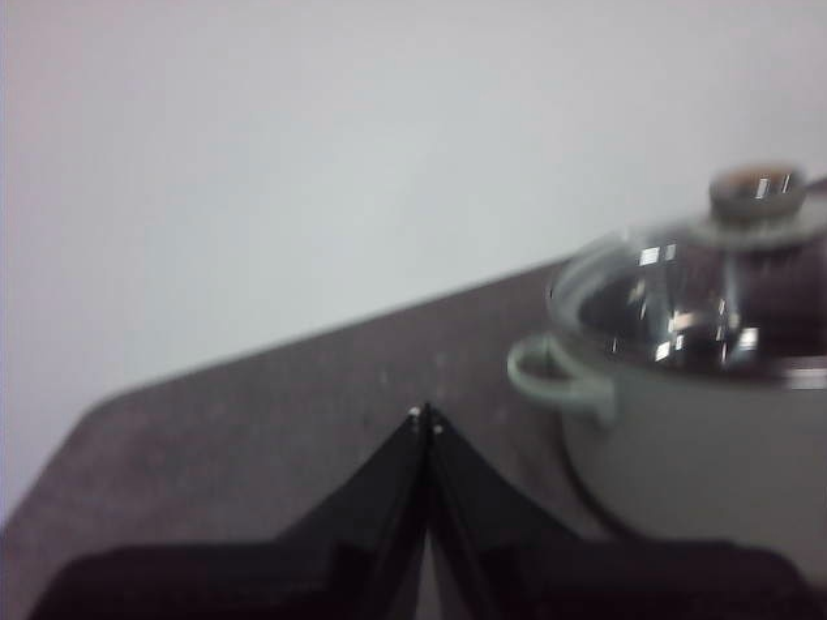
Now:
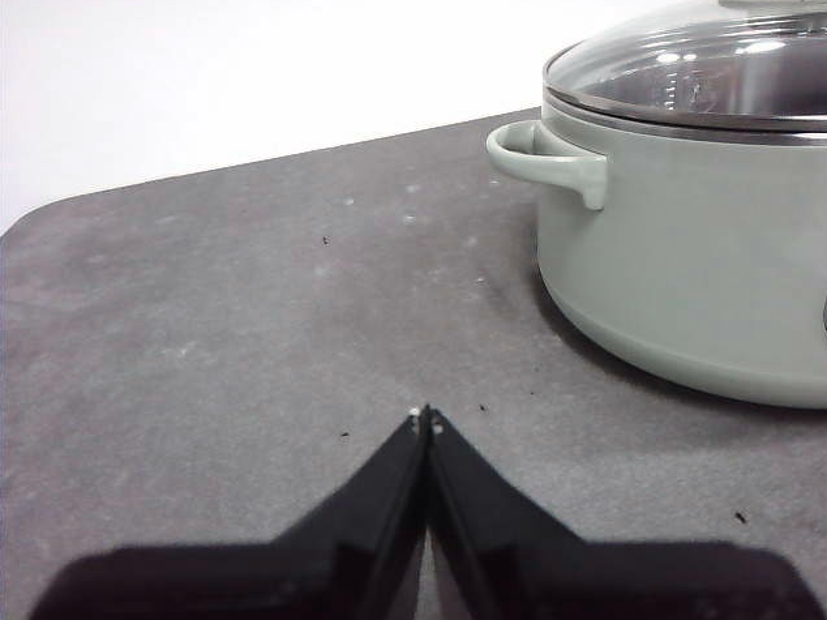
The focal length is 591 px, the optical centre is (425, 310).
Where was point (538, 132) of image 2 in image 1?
[550, 353]
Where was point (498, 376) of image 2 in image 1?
hidden
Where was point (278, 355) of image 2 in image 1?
hidden
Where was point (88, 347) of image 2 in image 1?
hidden
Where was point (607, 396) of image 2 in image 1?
hidden
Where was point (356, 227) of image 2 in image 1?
[393, 408]
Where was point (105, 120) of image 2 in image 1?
[159, 319]
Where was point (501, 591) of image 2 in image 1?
on the gripper
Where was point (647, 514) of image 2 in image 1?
out of view
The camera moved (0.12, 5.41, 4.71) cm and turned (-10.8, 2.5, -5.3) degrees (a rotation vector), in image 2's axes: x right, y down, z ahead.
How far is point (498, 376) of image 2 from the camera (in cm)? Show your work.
In image 1: hidden, so can't triangulate
Depth by eye ≈ 32.6 cm
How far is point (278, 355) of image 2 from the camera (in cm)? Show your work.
In image 1: hidden, so can't triangulate
Depth by eye ≈ 36.9 cm
